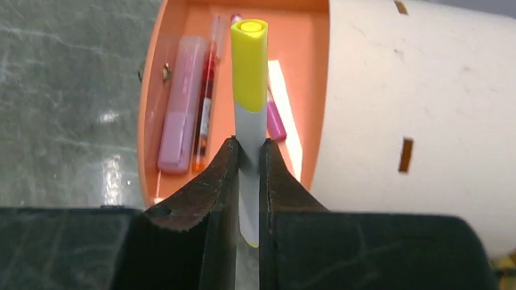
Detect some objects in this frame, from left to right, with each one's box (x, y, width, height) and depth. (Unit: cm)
1. pink eraser: [157, 36, 50, 138], 25.6 cm
2. red pen: [191, 15, 34, 158], 30.2 cm
3. purple pen: [267, 88, 19, 53], 27.4 cm
4. white strip: [268, 60, 34, 121], 29.1 cm

